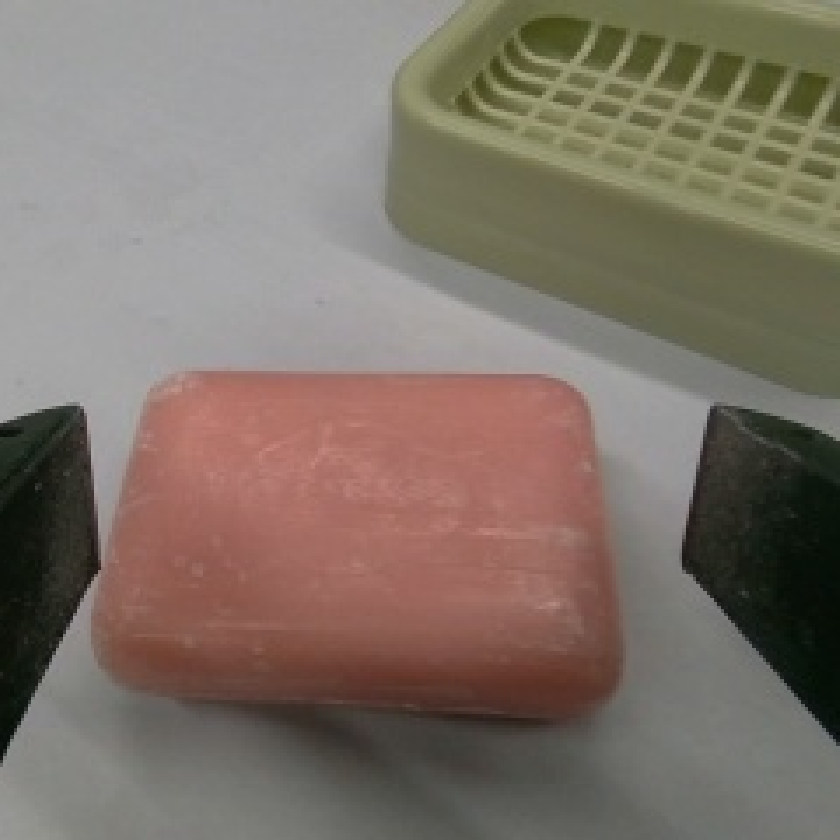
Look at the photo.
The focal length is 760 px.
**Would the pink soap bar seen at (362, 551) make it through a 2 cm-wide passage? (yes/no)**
no

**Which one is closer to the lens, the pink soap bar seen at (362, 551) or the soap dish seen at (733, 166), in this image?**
the pink soap bar

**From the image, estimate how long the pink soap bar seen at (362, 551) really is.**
7.4 cm

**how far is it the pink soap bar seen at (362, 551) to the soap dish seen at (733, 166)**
12.9 cm

